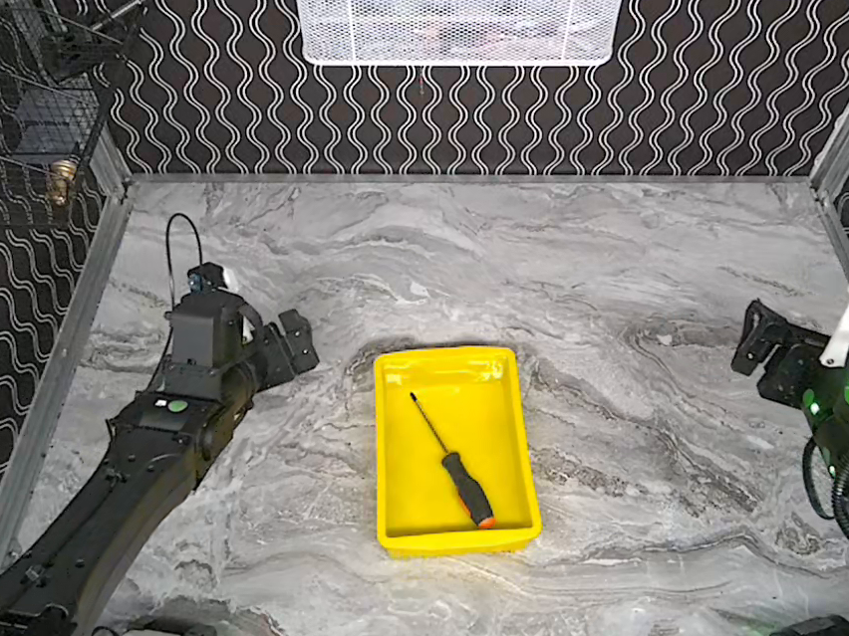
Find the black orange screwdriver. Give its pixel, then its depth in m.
(469, 496), 0.876 m
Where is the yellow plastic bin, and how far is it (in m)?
(473, 400), 0.965 m
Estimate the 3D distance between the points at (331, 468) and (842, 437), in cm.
57.8
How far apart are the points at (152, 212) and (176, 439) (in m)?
0.683
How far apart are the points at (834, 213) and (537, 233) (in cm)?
52.5
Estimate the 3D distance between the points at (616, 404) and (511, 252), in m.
0.284
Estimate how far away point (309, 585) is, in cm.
83.4
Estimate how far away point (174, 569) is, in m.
0.846
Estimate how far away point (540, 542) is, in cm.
86.3
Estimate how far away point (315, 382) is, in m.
0.995
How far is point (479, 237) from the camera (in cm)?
116.0
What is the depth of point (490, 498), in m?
0.882
